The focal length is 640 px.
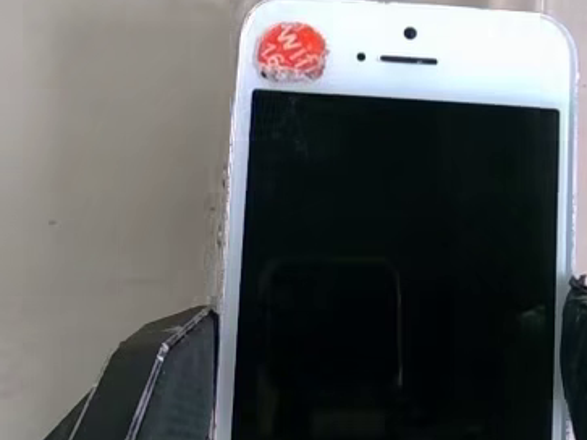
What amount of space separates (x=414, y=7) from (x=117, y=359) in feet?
0.231

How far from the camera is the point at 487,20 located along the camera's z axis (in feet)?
0.340

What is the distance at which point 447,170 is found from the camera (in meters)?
0.101

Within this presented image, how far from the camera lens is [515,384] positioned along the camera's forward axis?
93 mm

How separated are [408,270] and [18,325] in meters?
0.070

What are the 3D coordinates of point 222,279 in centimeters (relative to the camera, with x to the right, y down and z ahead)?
(-1.1, 0.9, 9.9)

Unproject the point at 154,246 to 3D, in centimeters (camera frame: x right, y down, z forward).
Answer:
(-2.5, 0.5, 11.7)

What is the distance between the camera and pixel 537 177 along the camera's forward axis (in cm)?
10.0

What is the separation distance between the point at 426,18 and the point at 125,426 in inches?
3.01

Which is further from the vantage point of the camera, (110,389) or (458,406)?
(458,406)

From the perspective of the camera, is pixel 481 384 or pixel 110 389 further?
pixel 481 384

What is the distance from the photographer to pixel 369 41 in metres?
0.103

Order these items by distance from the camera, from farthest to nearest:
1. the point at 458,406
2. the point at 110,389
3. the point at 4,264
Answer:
the point at 4,264, the point at 458,406, the point at 110,389

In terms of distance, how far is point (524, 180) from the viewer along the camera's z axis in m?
0.100

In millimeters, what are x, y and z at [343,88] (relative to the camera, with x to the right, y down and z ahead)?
(8, -21, 103)

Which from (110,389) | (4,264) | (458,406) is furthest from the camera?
(4,264)

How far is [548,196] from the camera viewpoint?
9.9cm

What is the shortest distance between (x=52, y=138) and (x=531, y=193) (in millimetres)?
85

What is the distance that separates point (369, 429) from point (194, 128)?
6.3cm

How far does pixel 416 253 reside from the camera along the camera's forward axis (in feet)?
0.322

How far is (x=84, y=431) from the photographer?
6.5 centimetres
